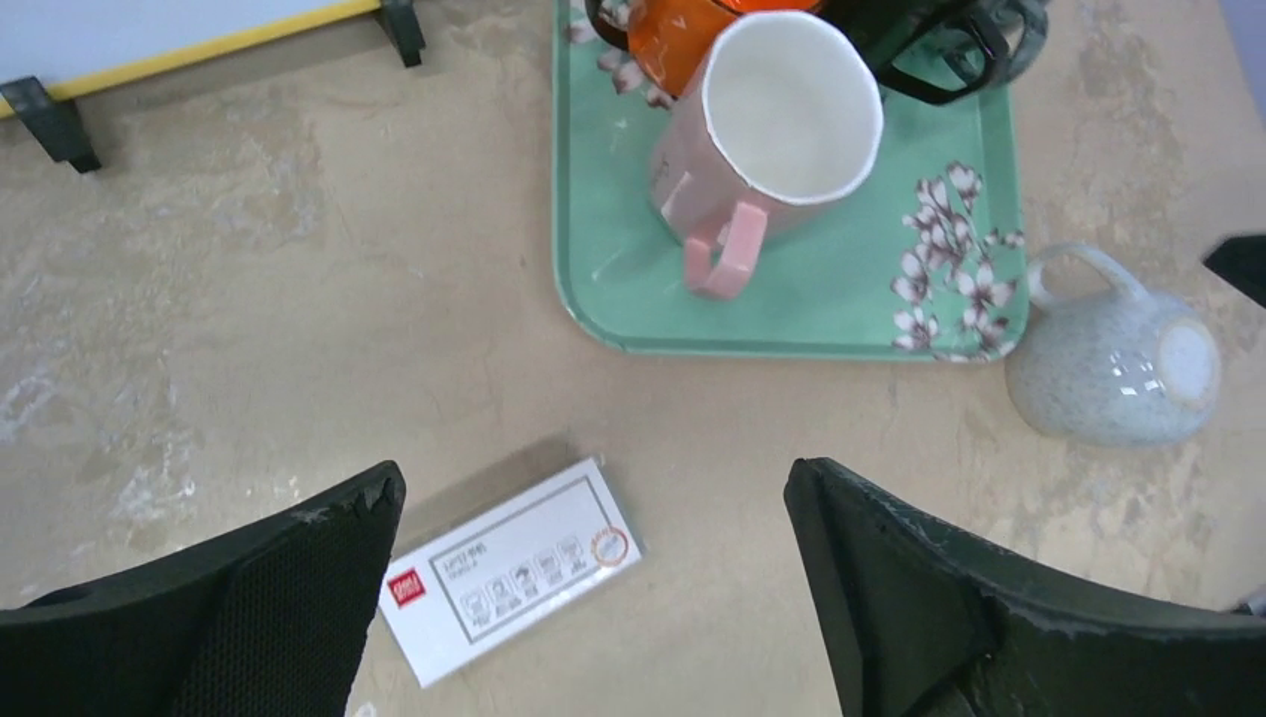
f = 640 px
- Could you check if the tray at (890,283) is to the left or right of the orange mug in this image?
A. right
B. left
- A. right
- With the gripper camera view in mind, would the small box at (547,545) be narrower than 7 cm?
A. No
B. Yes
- B. Yes
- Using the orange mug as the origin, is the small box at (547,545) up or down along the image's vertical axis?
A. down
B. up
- A. down
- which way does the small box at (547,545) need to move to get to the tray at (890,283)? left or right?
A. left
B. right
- B. right
